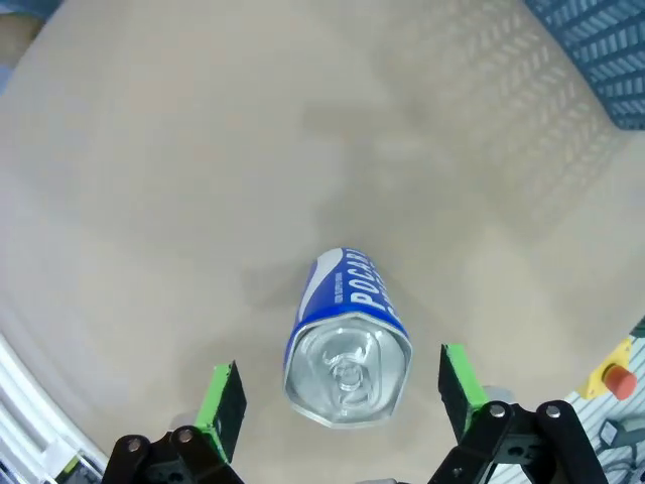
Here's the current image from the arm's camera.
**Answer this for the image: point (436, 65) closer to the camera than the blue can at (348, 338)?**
no

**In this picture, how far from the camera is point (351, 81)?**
0.231 metres

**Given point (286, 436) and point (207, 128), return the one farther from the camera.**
point (286, 436)

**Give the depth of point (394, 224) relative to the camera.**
0.251 metres

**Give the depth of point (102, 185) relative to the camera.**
0.251 metres

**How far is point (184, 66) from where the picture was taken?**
0.232 metres

